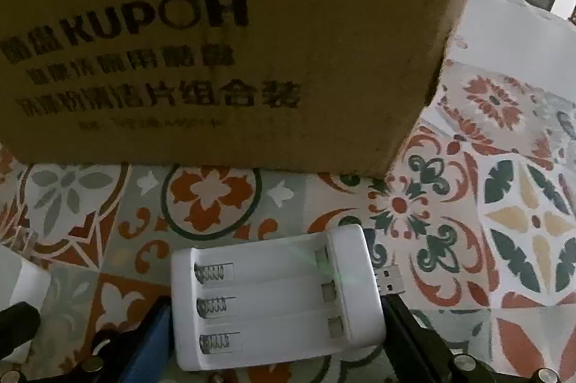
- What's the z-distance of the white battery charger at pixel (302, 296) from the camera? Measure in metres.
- Approx. 0.107 m
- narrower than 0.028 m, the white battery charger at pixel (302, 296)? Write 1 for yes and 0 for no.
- 0
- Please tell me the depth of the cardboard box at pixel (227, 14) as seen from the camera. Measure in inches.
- Approx. 2.9 in
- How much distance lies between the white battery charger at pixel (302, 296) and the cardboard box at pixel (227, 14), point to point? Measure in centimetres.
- Approx. 9.3 cm
